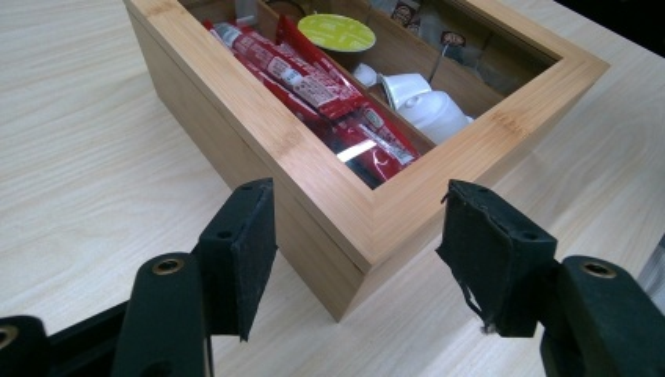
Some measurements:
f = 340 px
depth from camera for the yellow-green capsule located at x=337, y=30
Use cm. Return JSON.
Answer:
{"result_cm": 22.8}
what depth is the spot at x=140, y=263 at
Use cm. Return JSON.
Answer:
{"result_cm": 20.0}
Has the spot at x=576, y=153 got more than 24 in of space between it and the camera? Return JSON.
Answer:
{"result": false}
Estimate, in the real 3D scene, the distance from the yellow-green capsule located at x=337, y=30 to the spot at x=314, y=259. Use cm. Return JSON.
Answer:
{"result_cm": 15.3}
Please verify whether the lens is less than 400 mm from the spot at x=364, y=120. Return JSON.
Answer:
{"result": true}
